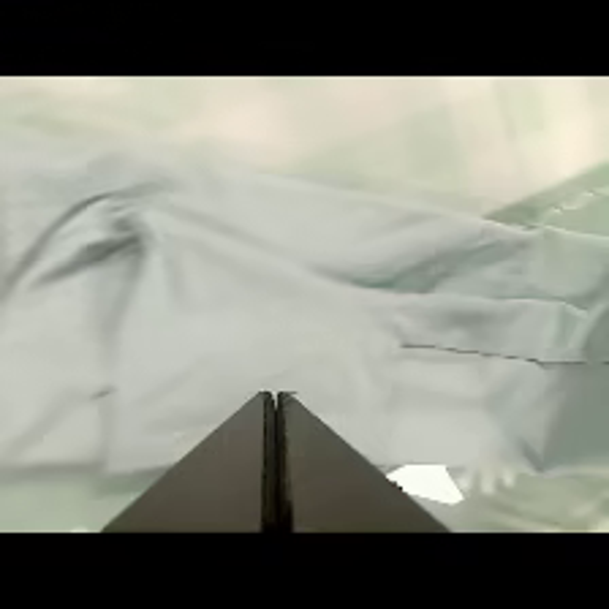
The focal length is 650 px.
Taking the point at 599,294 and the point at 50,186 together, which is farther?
the point at 599,294

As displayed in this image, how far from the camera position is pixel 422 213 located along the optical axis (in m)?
0.436

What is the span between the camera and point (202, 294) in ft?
1.274

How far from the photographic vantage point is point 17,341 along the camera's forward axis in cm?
35.3

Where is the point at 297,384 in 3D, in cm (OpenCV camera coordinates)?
(0.9, 4.4, 41.6)

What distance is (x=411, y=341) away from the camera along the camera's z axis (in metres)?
0.443

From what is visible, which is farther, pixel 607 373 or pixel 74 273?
pixel 607 373

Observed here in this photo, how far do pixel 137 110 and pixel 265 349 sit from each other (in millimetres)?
158

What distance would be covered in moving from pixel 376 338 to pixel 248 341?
0.290 ft

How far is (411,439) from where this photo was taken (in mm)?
445

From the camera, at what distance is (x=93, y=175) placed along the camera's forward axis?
0.355 m

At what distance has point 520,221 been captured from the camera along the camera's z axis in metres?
0.469

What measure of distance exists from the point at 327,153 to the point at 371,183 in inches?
1.42

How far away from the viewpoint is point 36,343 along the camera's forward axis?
357 mm

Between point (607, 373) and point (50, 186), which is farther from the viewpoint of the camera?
point (607, 373)

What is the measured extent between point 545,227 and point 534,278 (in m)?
0.038

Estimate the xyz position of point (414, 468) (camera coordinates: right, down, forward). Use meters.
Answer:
(0.090, 0.106, 0.448)

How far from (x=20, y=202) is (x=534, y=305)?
0.349 m

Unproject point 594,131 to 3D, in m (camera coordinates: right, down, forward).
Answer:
(0.230, -0.136, 0.485)

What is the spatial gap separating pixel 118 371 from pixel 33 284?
6.7 cm

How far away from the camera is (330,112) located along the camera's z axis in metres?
0.404
